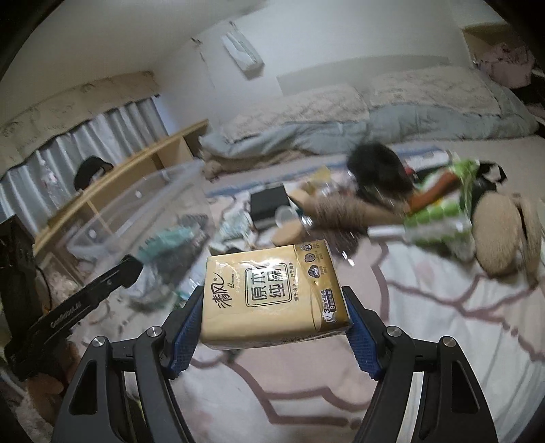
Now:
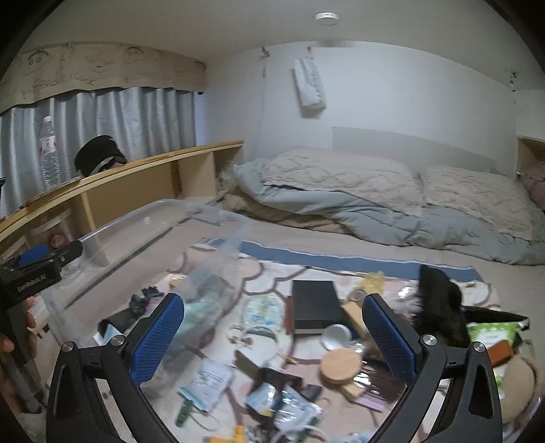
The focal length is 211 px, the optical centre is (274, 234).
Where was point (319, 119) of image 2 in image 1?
[262, 75]
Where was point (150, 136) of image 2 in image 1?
[128, 146]
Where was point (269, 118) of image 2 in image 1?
[221, 91]
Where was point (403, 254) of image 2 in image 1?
hidden
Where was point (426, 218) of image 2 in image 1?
[374, 118]
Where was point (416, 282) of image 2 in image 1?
hidden
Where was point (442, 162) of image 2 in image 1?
[388, 71]
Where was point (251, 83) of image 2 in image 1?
[195, 70]
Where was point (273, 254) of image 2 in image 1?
[242, 188]
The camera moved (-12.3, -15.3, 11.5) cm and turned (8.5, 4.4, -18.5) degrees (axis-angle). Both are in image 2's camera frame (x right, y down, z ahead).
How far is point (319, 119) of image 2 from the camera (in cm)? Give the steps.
Same point in image 1: (262, 75)
Lens distortion: too large to triangulate
Depth by eye ≈ 105.3 cm
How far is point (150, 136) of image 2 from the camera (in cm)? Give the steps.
Same point in image 1: (128, 146)
Lens distortion: too large to triangulate
Depth by eye ≈ 90.2 cm
